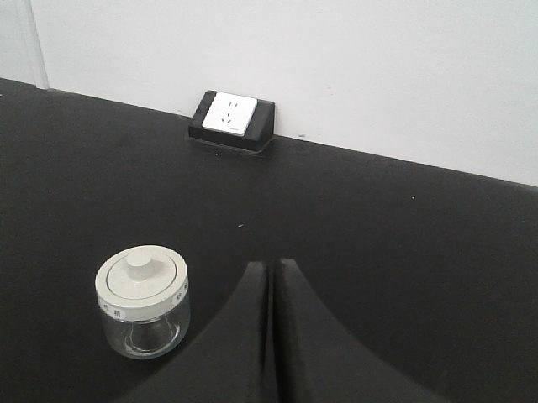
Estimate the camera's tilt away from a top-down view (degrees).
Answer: Roughly 56°
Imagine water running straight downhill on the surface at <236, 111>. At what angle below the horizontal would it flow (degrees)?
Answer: Roughly 32°
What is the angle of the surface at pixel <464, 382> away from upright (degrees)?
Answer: Roughly 90°
